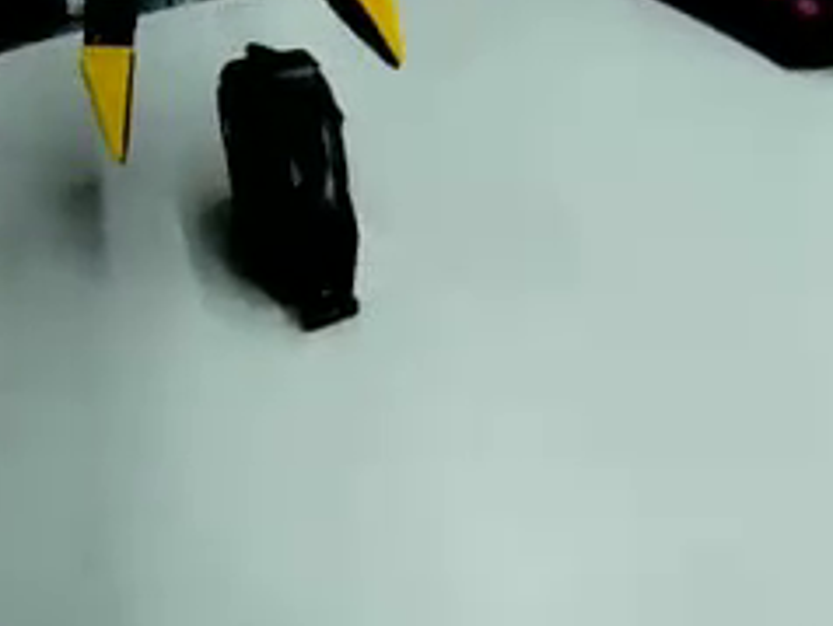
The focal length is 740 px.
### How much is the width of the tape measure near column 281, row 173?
~4.9 centimetres

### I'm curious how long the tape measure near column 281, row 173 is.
~11.6 centimetres

